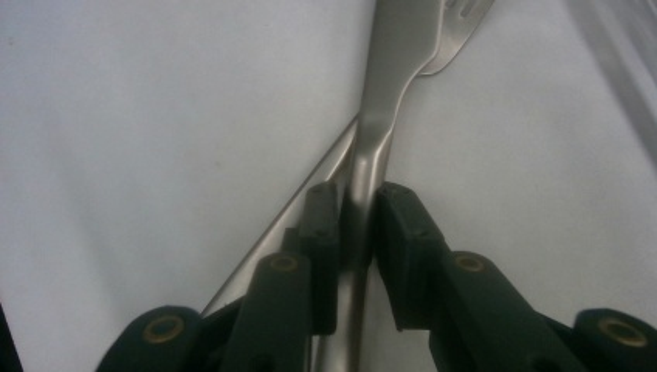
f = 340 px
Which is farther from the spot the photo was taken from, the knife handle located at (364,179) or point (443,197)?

point (443,197)

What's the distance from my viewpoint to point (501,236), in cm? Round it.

11cm

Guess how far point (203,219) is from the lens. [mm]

114mm

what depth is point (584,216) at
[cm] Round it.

11cm

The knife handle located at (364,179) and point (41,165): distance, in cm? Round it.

12cm

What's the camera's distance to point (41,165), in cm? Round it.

12cm

